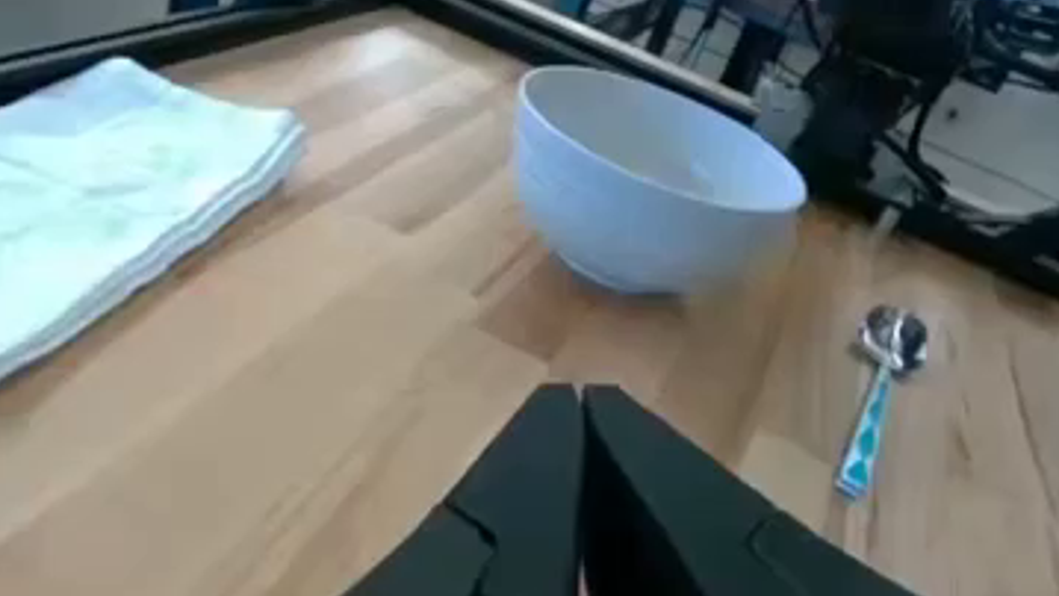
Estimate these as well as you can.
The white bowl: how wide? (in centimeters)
12.7 centimeters
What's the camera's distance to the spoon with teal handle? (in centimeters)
51.3 centimeters
